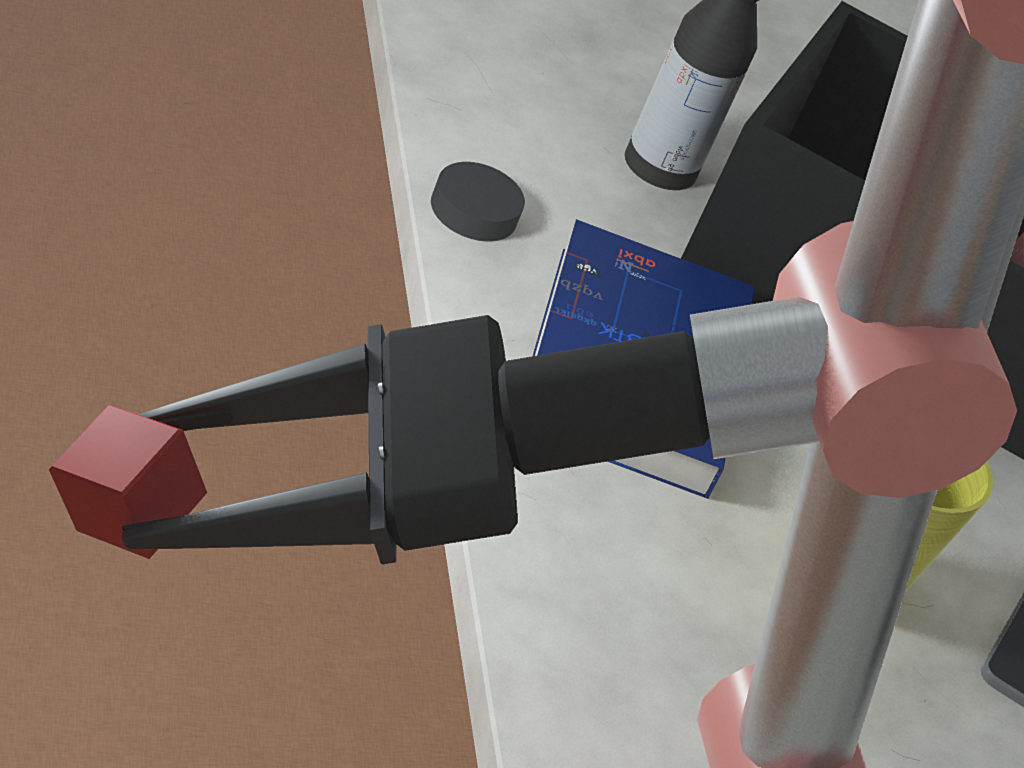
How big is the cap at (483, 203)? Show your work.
True span ≈ 5.7 cm
Opposite edges: (436, 185), (519, 218)
Span in the image = √((519 - 436)² + (218 - 185)²) = 89 px
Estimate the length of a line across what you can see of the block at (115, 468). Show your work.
True span ≈ 4.5 cm
Opposite edges: (79, 436), (170, 516)
Span in the image = √((170 - 79)² + (516 - 436)²) = 121 px
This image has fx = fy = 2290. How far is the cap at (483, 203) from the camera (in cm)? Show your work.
Depth = focal length × true span / span in the image = 2290 × 5.7 / 89 = 146.7 cm
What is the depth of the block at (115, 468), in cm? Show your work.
Depth = focal length × true span / span in the image = 2290 × 4.5 / 121 = 85.2 cm
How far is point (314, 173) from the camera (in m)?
2.483
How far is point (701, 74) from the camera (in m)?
1.501
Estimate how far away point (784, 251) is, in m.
1.465
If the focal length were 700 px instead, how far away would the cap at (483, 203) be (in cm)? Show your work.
Depth = focal length × true span / span in the image = 700 × 5.7 / 89 = 44.8 cm
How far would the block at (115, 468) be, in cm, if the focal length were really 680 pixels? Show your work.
Depth = focal length × true span / span in the image = 680 × 4.5 / 121 = 25.3 cm
